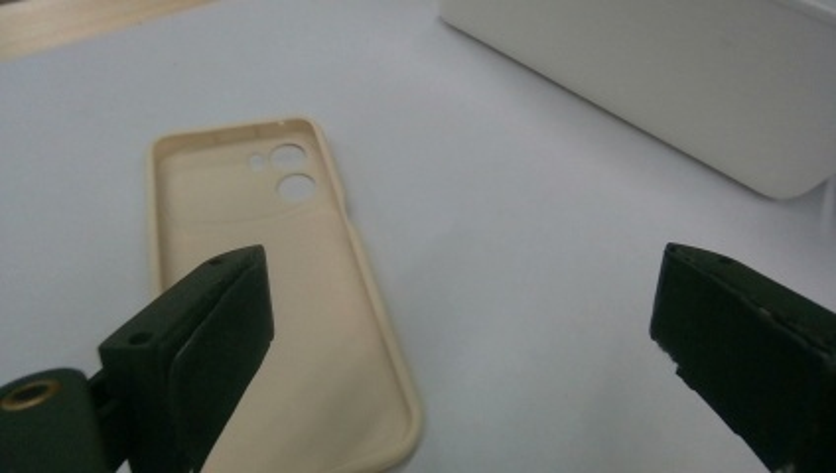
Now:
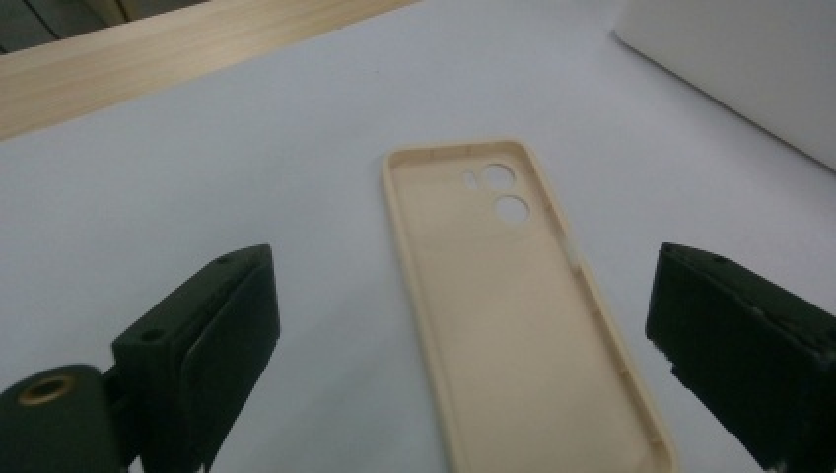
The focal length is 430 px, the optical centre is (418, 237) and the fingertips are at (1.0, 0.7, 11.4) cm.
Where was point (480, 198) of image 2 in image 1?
[263, 178]
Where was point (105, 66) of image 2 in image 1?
out of view
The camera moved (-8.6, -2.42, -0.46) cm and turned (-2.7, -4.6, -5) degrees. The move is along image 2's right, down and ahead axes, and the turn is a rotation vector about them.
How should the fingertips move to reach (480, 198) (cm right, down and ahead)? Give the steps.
In image 1: (263, 178)
Lens distortion: small
Without the rotation = (263, 178) rotated by (2.7, 4.6, 5) degrees = (306, 147)
Parallax in x = 306 - 480 = -174 px
Pixels from centre = 306 - 418 = -112 px
Depth = (focal length × move right - pixels from centre × move ahead) / parallax = (430 × (-8.6) - (-112) × (-0.46)) / (-174) = (-3698 - 51.52) / (-174) = -3749.52 / (-174) = 21.5 cm
Right of the camera = (x - centre x) × depth / focal length = (480 - 418) × 21.5 / 430 = 3.1 cm
Down from the camera = (y - centre y) × depth / focal length = (198 - 237) × 21.5 / 430 = -1.9 cm
From the fingertips = (right, down, depth) - fingertips = (3.1, -1.9, 21.5) - (1.0, 0.7, 11.4) = (2.1, -2.6, 10.1) cm
Between the fingers? no
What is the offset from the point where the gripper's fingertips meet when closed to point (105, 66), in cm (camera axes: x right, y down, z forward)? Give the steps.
In image 1: out of view, so can't triangulate
Depth ≈ 25.3 cm
Right of the camera ≈ -18.7 cm
Down from the camera ≈ -10.2 cm
From the fingertips = (right, down, depth) - fingertips = (-18.7, -10.2, 25.3) - (1.0, 0.7, 11.4) = (-19.7, -10.9, 13.9) cm
Between the fingers? no
